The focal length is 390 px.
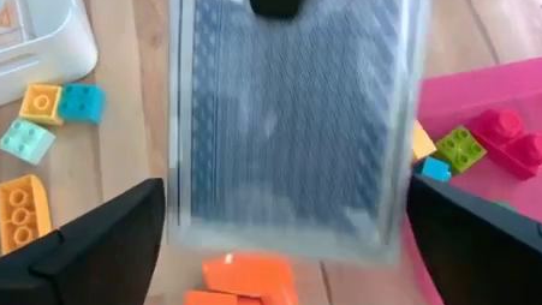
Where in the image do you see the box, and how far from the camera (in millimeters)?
(289,99), 99 millimeters

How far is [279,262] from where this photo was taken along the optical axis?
0.993 feet

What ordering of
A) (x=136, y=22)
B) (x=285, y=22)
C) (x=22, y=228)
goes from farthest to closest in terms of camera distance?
1. (x=136, y=22)
2. (x=22, y=228)
3. (x=285, y=22)

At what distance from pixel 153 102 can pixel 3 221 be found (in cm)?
16.0

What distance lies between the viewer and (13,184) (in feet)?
1.06

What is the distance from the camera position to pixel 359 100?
0.10 m

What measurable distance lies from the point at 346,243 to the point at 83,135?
12.70 inches

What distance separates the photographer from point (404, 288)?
329 mm

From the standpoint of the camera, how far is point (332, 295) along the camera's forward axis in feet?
1.07

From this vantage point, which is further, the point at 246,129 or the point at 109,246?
the point at 246,129

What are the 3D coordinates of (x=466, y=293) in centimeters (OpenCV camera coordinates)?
(4.3, 3.1, 8.9)

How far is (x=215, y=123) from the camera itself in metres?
0.10

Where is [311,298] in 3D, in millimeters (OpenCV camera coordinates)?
(33, 118, 325)

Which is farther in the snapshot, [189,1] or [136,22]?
[136,22]

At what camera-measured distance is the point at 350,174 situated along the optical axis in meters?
0.10

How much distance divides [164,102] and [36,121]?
116 millimetres

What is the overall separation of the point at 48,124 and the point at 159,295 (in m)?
0.18

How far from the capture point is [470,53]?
39.6cm
